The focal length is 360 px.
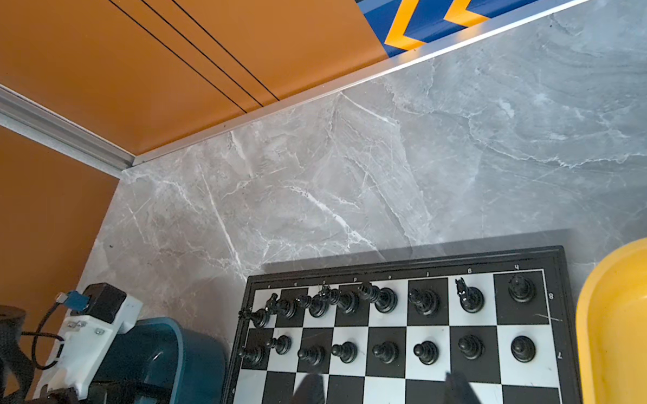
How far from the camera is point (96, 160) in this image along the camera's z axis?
0.79 meters

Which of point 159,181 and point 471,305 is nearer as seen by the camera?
point 471,305

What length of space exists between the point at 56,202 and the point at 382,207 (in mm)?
642

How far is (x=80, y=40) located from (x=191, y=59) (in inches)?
5.80

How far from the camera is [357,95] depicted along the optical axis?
0.47 m

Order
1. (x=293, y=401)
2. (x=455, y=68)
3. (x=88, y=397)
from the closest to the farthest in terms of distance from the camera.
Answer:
(x=293, y=401) → (x=88, y=397) → (x=455, y=68)

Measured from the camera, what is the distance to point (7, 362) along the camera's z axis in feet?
1.00

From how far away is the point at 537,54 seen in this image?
12.97 inches

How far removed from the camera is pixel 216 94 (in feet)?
2.04

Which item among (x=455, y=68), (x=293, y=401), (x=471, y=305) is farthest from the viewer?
(x=455, y=68)

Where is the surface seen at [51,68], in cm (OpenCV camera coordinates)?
(-40.9, -19.5, 62.7)

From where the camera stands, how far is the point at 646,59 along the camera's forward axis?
0.27 metres

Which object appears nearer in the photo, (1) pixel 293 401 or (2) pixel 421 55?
(1) pixel 293 401

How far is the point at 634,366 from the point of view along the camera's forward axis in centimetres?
20.4

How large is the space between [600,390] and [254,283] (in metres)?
0.32

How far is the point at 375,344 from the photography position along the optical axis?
0.30 m

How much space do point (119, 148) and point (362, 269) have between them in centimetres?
66.9

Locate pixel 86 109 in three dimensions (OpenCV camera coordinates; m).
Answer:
(-0.407, -0.155, 0.713)

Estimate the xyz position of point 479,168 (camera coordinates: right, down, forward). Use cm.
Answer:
(14.9, -3.0, 32.4)

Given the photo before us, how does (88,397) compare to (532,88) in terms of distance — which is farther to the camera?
(88,397)

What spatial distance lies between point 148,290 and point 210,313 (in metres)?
0.15

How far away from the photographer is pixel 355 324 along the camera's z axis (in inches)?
12.68

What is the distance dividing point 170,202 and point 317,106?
0.955 ft
